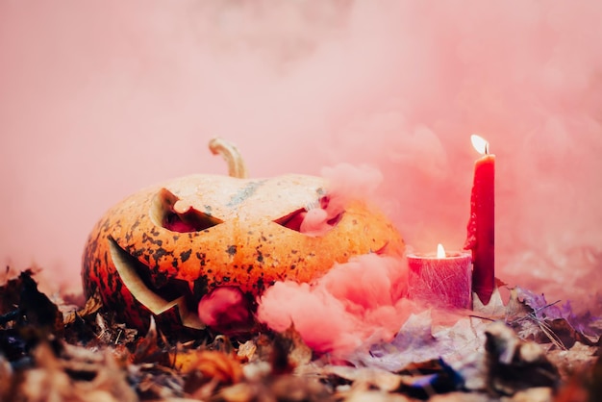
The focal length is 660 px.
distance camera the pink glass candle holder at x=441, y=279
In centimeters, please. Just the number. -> 57.5
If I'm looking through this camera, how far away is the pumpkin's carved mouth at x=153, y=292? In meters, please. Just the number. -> 0.617
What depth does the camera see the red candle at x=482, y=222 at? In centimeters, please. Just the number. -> 60.8
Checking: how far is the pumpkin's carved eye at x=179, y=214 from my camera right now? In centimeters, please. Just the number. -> 62.6
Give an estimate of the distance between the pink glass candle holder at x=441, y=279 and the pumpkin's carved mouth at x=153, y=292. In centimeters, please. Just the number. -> 26.6
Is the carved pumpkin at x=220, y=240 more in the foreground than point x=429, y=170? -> Yes.
